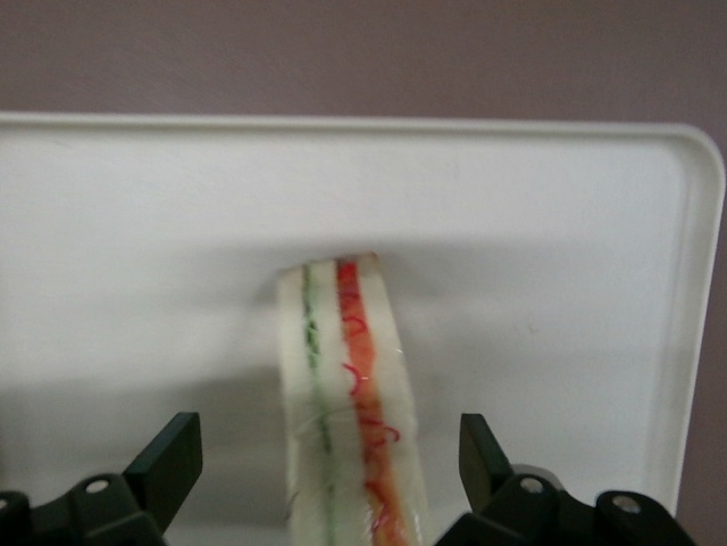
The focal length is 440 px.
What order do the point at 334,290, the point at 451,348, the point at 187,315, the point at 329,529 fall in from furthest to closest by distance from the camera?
the point at 451,348
the point at 187,315
the point at 334,290
the point at 329,529

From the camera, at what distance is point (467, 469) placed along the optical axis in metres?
0.137

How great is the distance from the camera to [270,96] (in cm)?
19.7

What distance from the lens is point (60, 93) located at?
0.184 meters

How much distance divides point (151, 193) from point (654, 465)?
1.063 ft

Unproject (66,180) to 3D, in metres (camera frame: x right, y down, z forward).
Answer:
(-0.129, -0.043, 0.189)

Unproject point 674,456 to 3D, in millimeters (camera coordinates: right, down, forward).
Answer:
(191, 110, 272)

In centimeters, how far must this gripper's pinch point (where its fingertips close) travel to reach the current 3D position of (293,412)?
1.5

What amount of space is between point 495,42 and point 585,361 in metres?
0.176

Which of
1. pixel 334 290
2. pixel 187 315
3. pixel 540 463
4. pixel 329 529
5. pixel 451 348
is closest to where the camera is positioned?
pixel 329 529

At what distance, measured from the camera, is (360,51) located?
7.85 inches

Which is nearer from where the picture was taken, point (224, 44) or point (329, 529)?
point (329, 529)

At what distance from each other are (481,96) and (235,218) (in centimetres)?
13.1

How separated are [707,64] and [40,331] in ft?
1.155

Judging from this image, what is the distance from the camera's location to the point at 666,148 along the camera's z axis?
23.2cm

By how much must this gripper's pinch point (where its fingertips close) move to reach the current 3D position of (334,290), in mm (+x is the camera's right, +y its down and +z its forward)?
(-1, -47, 24)

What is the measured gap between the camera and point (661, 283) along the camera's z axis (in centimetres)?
24.7

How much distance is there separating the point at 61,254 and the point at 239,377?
0.316 ft

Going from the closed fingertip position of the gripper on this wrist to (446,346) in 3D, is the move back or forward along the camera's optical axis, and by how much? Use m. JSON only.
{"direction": "forward", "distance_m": 0.069}

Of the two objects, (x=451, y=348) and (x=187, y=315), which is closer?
(x=187, y=315)

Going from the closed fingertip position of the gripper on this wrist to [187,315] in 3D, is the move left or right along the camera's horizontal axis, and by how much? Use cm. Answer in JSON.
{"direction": "left", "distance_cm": 7.2}

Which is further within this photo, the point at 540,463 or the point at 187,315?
the point at 540,463

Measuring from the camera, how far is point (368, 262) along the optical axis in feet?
0.679

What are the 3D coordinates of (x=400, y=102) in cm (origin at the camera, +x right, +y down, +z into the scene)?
(1.6, -8.3, 20.6)

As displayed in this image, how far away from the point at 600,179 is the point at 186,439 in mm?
226

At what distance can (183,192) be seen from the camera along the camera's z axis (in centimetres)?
19.7

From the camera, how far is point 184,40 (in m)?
0.188
